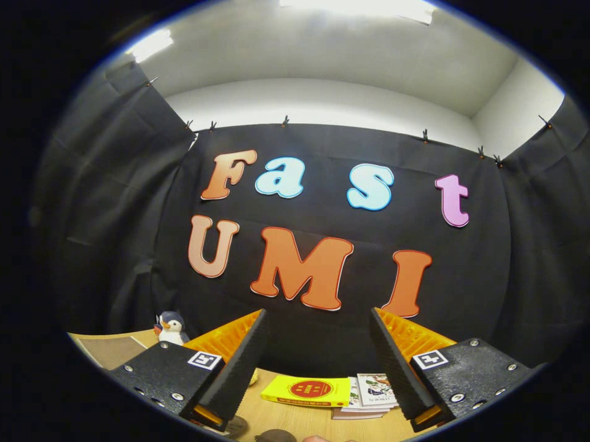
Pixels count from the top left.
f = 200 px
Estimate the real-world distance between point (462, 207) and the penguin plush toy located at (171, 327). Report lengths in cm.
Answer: 139.3 cm
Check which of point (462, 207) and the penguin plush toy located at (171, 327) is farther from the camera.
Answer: Point (462, 207)
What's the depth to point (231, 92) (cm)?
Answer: 181.9 cm
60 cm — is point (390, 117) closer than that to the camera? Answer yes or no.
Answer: No
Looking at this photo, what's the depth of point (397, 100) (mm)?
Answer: 1550 mm
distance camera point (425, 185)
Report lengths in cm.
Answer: 80.5 cm
